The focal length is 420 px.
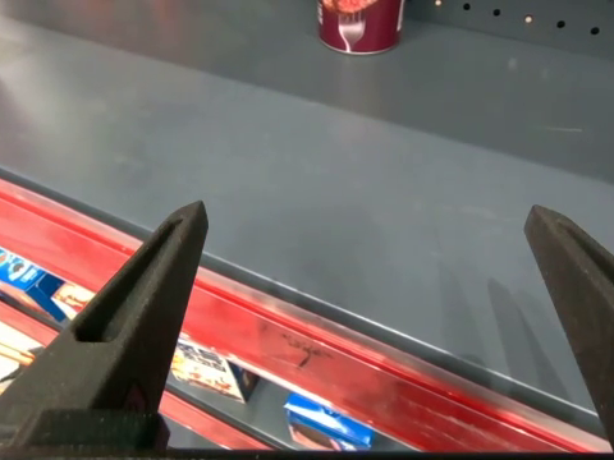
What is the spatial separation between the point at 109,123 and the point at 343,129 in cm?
16.0

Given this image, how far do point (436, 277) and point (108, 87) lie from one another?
0.925ft

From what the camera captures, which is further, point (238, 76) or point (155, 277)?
point (238, 76)

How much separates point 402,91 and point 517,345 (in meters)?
0.213

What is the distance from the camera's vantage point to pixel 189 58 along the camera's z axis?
1.170ft

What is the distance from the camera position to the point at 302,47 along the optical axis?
14.42 inches

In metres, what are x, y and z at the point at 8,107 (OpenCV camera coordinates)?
(-0.211, -0.087, 0.312)

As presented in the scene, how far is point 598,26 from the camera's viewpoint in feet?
1.176

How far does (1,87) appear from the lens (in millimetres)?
331

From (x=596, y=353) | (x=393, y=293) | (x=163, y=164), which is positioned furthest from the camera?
(x=163, y=164)

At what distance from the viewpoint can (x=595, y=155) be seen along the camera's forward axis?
26.0cm

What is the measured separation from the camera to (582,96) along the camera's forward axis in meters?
0.307

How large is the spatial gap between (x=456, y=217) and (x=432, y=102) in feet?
0.390

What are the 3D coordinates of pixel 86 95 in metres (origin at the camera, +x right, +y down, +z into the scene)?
(-0.162, -0.100, 0.321)

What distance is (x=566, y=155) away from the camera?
26.2cm

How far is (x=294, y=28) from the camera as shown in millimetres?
393

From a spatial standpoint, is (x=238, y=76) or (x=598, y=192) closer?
(x=598, y=192)

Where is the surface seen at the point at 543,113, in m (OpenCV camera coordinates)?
(0.174, -0.086, 0.294)

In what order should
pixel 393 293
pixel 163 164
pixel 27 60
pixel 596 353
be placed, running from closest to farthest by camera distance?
pixel 596 353 → pixel 393 293 → pixel 163 164 → pixel 27 60

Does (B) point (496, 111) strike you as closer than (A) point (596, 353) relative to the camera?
No

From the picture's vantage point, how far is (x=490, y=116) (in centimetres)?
29.1

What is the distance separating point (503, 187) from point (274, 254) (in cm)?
14.2
